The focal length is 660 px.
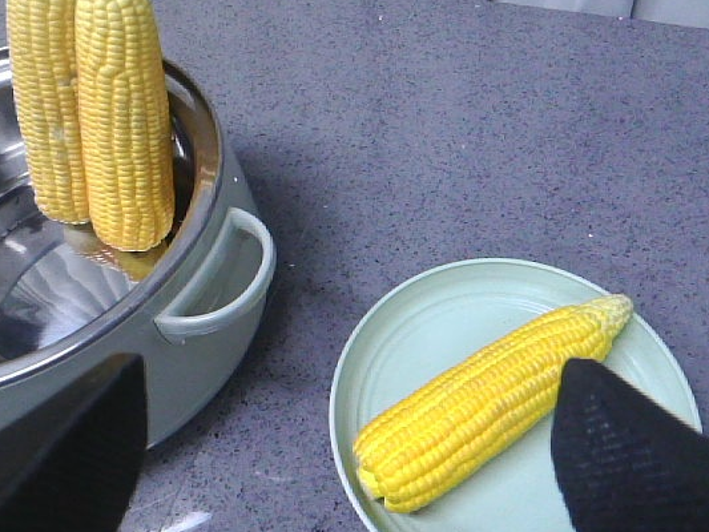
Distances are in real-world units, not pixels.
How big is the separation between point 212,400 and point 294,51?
1.107ft

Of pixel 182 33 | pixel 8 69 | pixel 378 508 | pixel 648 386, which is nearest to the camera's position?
pixel 378 508

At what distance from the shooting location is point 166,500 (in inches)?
15.03

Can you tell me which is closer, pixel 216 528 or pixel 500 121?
pixel 216 528

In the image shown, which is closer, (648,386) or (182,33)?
(648,386)

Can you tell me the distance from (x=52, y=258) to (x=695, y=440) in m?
0.428

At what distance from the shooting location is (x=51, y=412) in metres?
0.094

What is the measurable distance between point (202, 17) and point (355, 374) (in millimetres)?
420

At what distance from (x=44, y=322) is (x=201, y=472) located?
0.139 metres

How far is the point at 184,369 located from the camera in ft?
1.137

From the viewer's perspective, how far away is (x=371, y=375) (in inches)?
15.70

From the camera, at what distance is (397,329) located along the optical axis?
0.413 m

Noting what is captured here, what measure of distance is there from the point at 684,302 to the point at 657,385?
0.080 m

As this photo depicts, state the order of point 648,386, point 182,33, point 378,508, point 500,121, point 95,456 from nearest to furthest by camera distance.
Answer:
point 95,456 < point 378,508 < point 648,386 < point 500,121 < point 182,33

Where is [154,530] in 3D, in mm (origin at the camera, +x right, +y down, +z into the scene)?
(-109, 145, 374)

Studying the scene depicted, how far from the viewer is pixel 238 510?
376 millimetres

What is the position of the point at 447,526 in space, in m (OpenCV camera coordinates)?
(0.049, 0.135, 0.353)

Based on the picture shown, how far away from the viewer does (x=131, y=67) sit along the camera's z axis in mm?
341

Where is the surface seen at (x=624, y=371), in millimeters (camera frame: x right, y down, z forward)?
(155, 61, 385)

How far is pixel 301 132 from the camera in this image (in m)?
0.541

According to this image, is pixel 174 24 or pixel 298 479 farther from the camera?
pixel 174 24

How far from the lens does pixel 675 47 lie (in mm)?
563

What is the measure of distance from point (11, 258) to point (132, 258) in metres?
0.091
